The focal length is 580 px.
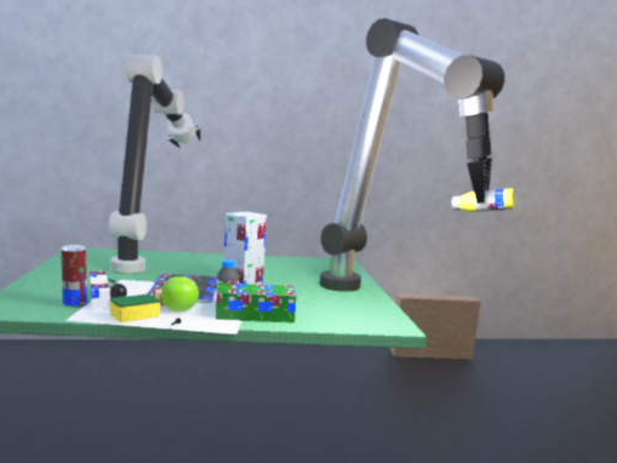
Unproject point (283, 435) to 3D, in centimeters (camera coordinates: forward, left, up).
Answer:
(263.5, 11.8, -94.6)

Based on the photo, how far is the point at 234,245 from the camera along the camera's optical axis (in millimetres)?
1414

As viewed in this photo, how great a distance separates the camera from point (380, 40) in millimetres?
1419

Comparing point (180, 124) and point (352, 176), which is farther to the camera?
point (180, 124)

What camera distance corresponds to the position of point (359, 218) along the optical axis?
5.106 ft

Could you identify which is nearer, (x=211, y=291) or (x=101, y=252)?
(x=211, y=291)

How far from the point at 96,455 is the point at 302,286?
4.571ft

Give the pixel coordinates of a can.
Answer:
[74,275]

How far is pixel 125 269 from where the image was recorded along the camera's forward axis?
1.580 metres

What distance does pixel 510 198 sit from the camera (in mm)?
1266

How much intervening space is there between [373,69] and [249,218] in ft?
1.542

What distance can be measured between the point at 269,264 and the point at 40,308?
0.768 metres

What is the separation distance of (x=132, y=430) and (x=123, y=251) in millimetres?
1318

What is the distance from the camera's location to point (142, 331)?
46.06 inches

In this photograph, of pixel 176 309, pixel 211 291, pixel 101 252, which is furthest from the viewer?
pixel 101 252

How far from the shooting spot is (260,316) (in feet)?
4.095

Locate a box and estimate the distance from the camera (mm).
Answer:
[246, 245], 1397 mm

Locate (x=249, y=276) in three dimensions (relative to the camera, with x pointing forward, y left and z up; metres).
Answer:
(1.421, 0.147, -0.112)

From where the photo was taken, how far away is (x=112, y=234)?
1589 millimetres

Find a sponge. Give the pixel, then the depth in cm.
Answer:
(135, 308), 118.6 cm
